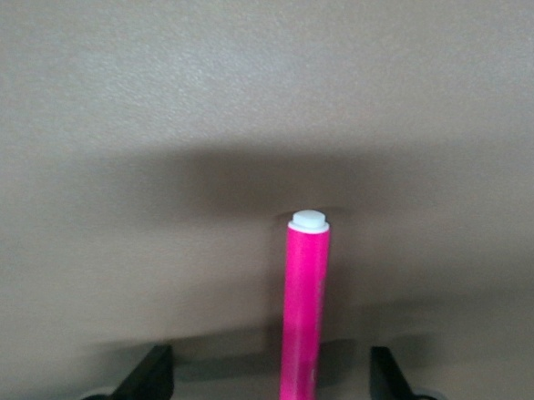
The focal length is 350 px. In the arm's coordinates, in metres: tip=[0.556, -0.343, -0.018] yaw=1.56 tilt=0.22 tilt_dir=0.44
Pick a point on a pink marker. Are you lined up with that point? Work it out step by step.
Pink marker: pixel (305, 327)
Spot straight below the gripper: (272, 356)
Offset right in the picture ≈ 0.013 m
Offset up in the picture ≈ 0.031 m
Picture right, in the arm's axes = (cos(yaw), sin(yaw)) = (cos(1.56), sin(1.56)) = (0.011, 1.000)
Picture up, in the arm's axes = (-sin(yaw), cos(yaw)) = (-1.000, 0.011)
Move = offset right * picture right + offset up * picture up = 0.013 * (0.011, 1.000) + 0.031 * (-1.000, 0.011) = (-0.031, 0.013) m
New position = tip + move = (0.556, -0.343) + (-0.031, 0.013) = (0.525, -0.330) m
Distance to move = sqrt((-0.031)^2 + 0.013^2) = 0.034 m
Lined up (within 0.02 m)? 0.034 >= 0.02, so no
